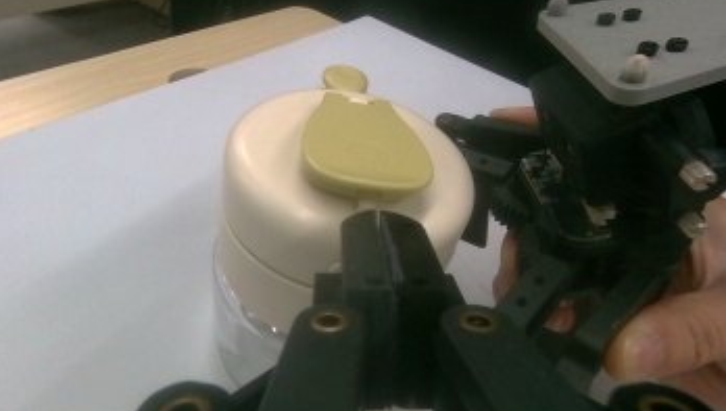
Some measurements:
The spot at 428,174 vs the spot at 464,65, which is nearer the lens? The spot at 428,174.
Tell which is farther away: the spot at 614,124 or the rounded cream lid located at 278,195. The spot at 614,124.
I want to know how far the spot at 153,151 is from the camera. 29.3 centimeters.
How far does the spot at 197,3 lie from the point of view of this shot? 142.1 centimeters.
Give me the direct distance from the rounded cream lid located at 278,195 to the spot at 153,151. 23.1 centimeters.
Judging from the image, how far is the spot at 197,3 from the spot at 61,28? 63.9 centimeters.
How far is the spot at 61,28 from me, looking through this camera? 163.6 centimeters.
